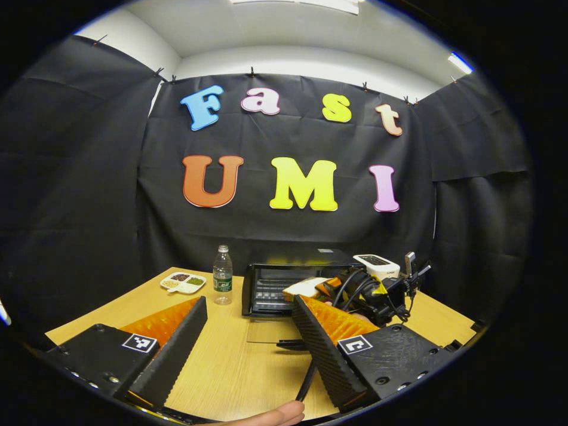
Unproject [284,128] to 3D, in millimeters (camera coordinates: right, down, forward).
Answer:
(14, -491, 896)

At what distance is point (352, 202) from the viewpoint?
90.1cm

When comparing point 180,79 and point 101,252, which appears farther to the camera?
point 180,79

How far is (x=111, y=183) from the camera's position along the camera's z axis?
1.785 ft

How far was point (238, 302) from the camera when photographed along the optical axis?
1.704ft

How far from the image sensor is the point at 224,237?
833 mm

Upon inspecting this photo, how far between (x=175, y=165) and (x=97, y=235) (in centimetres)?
52.7

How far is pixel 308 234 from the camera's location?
2.867 ft

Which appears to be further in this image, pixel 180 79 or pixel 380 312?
pixel 180 79

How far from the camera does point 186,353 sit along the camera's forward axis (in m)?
0.073

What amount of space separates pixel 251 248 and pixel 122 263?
2.052ft

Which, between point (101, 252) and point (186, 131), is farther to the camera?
point (186, 131)

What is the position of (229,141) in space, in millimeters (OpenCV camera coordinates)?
(-259, -404, 851)

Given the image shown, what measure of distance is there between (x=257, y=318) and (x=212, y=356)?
0.196 metres

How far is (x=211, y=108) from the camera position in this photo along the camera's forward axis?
835mm

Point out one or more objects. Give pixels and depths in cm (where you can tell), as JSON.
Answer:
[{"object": "black electric oven", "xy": [269, 284], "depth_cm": 58.8}, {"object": "wooden table", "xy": [233, 374]}, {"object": "sandwich", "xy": [301, 288]}, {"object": "divided dish", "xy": [182, 282], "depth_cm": 54.9}, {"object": "water bottle", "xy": [222, 275]}]

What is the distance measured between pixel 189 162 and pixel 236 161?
0.237 meters

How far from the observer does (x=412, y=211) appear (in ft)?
2.973
